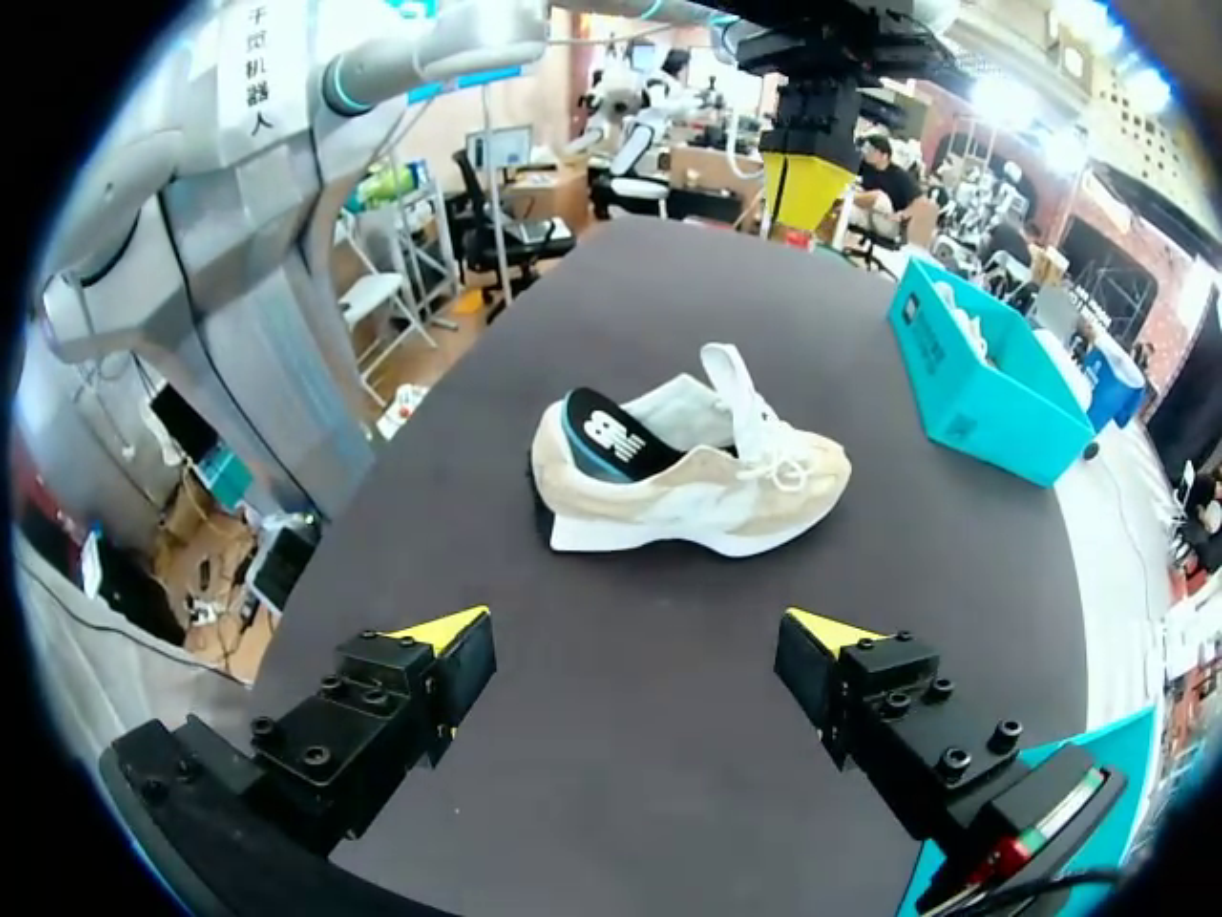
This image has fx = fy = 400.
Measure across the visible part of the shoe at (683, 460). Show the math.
Real size ≈ 14.3 cm
Opposite edges: (658, 388), (715, 550)
Size in pixels = sqrt((715 - 658)^2 + (550 - 388)^2) = 172 px
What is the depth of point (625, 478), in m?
0.289
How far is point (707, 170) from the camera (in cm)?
206.2
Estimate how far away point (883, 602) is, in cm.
31.4
